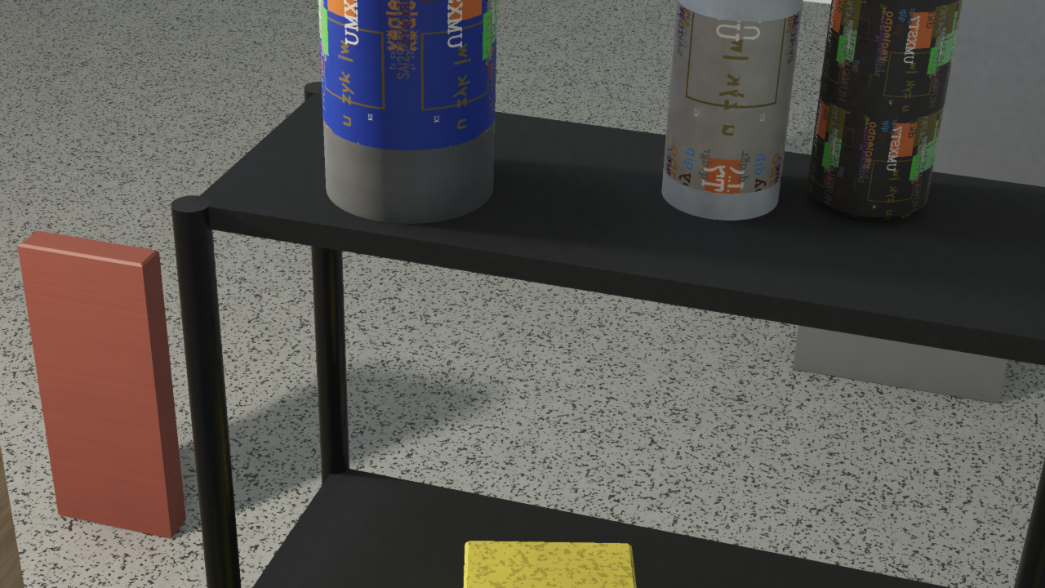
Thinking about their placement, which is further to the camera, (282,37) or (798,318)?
(282,37)

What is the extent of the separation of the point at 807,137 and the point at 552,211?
11.767ft

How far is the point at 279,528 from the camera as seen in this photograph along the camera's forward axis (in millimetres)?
2665

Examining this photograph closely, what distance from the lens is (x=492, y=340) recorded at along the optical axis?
324.3 cm

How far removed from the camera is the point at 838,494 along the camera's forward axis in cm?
279.9

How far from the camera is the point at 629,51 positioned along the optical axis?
4825mm

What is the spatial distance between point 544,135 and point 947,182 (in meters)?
0.224

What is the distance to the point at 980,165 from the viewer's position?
2856mm

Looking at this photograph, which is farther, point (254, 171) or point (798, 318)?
point (254, 171)

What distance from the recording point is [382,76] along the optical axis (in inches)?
28.47

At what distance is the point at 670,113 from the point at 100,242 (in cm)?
181.8

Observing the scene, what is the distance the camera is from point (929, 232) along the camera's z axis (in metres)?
0.769

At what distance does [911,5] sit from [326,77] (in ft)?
0.928

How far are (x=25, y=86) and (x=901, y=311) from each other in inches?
161.65

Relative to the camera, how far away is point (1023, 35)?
2.722 m

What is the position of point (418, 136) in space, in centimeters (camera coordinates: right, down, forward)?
(-5.1, -7.6, 73.8)

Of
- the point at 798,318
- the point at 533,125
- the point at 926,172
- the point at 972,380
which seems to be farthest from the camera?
the point at 972,380

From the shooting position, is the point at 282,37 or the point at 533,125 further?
the point at 282,37

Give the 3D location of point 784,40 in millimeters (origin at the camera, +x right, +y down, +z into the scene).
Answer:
(127, -123, 735)

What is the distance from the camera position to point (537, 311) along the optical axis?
335.8 centimetres

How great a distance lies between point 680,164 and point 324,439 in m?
0.376

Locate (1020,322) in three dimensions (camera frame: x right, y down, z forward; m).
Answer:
(0.227, 0.013, 0.691)

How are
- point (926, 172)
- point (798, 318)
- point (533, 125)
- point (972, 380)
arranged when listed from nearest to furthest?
1. point (798, 318)
2. point (926, 172)
3. point (533, 125)
4. point (972, 380)
